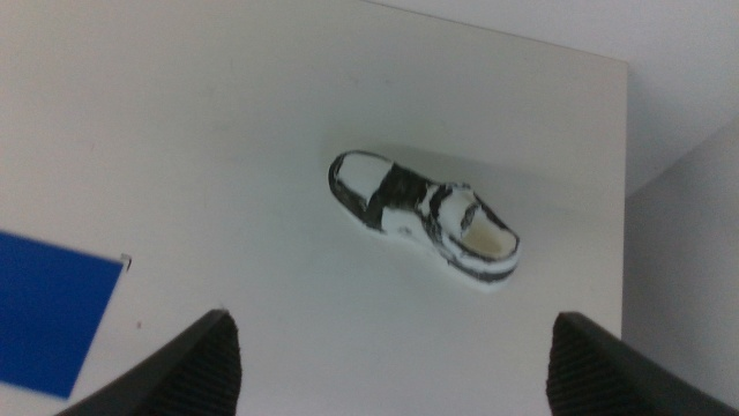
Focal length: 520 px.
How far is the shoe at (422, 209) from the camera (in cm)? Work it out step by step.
Physical span ~ 16.6 cm
Endpoints: (331, 163), (518, 257)
Span in the image = sqrt((518 - 331)**2 + (257 - 163)**2) = 209 px
Depth = focal length * physical span / span in the image = 520 * 16.6 / 209 = 41.3 cm
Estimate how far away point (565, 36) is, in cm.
51.5
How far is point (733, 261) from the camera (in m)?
0.521
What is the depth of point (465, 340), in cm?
40.5
